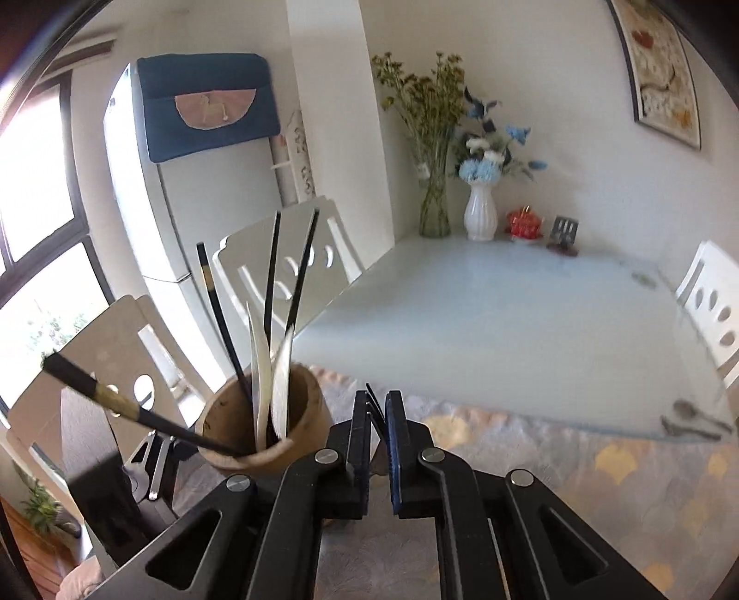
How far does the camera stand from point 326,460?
76 mm

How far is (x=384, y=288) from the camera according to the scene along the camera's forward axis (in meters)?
0.55

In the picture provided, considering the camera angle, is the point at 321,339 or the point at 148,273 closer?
the point at 321,339

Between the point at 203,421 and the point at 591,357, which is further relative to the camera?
the point at 591,357

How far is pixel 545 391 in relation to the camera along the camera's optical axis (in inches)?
11.31

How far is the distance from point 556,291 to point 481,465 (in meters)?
0.41

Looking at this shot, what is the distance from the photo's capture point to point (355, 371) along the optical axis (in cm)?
36.2

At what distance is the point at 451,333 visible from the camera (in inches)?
15.95

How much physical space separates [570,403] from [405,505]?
302mm

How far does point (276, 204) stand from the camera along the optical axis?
3.294 feet

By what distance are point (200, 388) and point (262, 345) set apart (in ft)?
1.15

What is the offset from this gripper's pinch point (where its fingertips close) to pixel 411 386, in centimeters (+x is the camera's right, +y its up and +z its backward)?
(4.6, -3.1, -19.9)

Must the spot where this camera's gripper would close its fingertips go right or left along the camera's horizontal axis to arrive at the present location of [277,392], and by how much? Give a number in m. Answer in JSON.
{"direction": "left", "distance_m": 0.047}

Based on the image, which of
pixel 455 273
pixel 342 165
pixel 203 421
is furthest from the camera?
pixel 342 165

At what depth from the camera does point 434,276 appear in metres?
0.56

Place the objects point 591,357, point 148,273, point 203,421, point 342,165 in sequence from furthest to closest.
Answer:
point 148,273, point 342,165, point 591,357, point 203,421

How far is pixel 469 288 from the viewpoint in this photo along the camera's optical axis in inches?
20.02

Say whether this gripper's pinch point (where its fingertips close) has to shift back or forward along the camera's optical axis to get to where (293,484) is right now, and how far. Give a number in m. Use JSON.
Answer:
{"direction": "back", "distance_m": 0.065}

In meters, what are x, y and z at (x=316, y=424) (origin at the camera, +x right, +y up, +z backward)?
(-0.032, -0.055, -0.155)

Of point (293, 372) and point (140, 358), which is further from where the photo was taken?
point (140, 358)

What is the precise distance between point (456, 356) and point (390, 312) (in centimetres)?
15.1

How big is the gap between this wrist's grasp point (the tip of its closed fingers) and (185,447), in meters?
0.16

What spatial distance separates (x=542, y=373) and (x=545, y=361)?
2.5 cm

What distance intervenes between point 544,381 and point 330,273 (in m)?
0.52

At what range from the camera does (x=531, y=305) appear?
440 millimetres

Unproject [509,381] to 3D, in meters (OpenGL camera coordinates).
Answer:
(0.167, -0.064, -0.313)

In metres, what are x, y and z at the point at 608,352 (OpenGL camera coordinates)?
(0.354, -0.036, -0.316)
